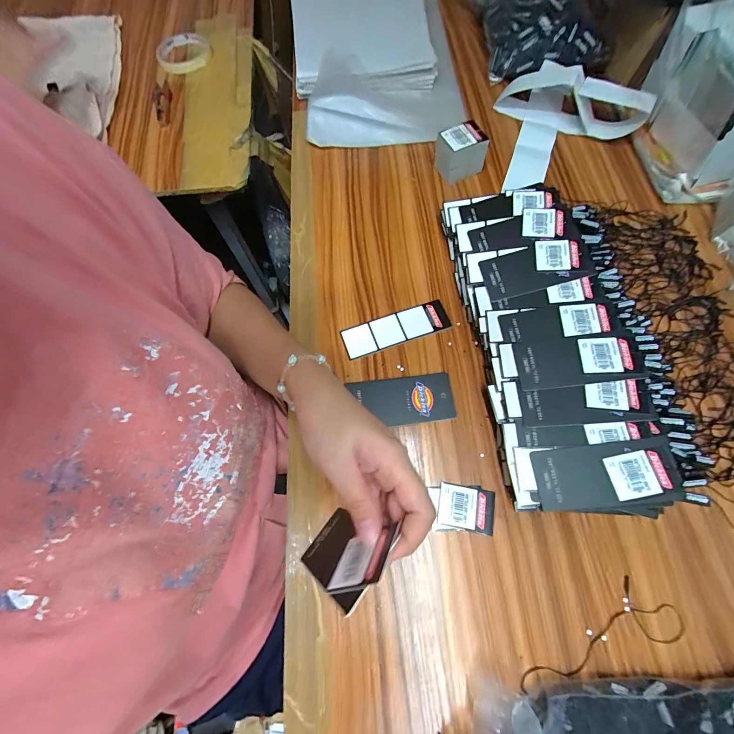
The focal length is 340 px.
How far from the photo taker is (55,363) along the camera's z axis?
0.156 m

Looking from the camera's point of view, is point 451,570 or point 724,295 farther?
point 724,295

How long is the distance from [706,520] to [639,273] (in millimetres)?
265

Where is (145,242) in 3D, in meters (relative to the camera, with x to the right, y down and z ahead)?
(-0.145, -0.081, 0.221)

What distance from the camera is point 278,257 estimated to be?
0.690 meters

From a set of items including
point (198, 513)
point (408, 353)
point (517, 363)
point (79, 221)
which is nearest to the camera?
point (79, 221)

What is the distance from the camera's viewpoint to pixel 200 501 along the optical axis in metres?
0.243

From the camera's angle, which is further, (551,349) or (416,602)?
(551,349)

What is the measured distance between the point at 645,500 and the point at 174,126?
2.423ft

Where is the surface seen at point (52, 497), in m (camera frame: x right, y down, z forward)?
(-0.148, 0.061, 0.159)

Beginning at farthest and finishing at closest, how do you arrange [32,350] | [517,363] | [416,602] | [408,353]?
[408,353] → [517,363] → [416,602] → [32,350]

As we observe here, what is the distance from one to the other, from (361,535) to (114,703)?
148 millimetres

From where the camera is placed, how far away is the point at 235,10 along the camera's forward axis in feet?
2.046

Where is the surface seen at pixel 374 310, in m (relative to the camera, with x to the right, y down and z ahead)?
(0.009, -0.064, 0.384)

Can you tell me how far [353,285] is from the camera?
396 mm

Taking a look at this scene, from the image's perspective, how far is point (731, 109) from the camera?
1.188 ft

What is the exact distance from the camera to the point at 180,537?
22.3 cm

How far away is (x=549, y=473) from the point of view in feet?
0.954

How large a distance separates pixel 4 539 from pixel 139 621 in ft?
0.289

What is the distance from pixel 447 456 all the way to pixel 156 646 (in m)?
0.250

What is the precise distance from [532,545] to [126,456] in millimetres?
321

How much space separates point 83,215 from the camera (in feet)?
0.577

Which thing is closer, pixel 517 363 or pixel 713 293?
pixel 517 363
